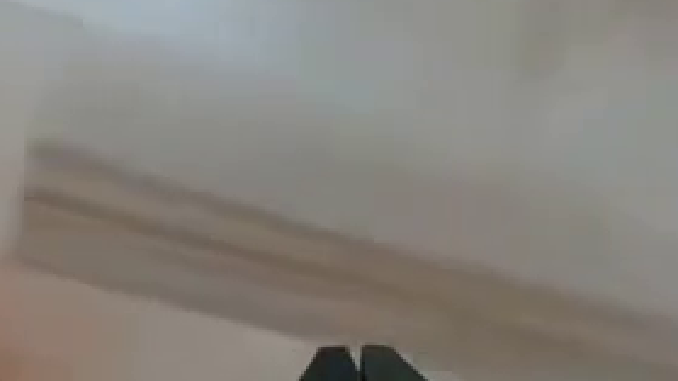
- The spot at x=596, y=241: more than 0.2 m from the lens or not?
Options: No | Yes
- No
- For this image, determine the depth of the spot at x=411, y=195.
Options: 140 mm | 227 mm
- 140 mm
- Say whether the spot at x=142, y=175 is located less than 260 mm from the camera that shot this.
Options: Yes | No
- Yes
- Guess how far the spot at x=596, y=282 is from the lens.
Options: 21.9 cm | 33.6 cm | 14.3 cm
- 14.3 cm
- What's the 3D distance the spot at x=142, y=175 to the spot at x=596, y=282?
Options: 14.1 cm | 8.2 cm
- 8.2 cm
